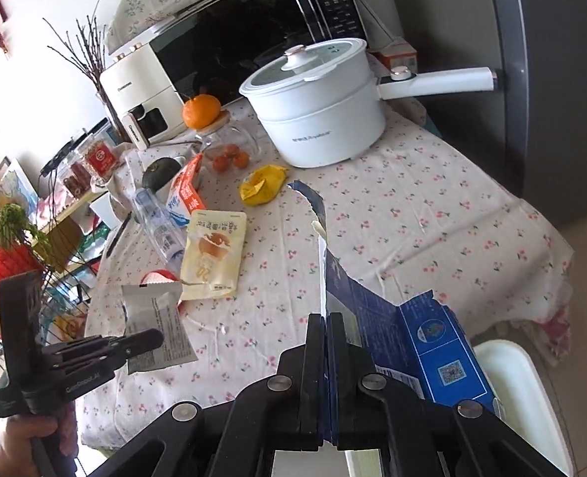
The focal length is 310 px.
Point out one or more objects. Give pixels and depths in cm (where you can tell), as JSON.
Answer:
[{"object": "grey fridge", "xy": [572, 44]}, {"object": "flattened blue carton", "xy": [418, 342], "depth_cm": 15.4}, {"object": "microwave", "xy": [248, 39], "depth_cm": 55.9}]

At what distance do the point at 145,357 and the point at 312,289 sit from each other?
227 mm

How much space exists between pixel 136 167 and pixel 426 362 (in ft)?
2.830

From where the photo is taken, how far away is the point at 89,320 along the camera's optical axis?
0.471m

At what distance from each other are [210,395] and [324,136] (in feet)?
1.329

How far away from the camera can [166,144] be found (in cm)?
76.0

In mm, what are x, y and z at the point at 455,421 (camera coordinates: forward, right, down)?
(57, 38, 45)

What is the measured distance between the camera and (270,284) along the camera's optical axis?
0.406 metres

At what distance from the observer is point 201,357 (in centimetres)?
36.7

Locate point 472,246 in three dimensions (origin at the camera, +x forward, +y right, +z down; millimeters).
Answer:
(305, 202, 9)

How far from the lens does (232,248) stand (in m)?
0.458

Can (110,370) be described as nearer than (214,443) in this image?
No

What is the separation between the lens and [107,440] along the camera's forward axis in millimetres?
330

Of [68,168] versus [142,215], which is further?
[68,168]

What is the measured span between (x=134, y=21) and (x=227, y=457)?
28.16 inches

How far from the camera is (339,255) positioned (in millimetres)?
388

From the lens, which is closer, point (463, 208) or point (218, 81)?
point (463, 208)

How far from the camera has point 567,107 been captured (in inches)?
12.55
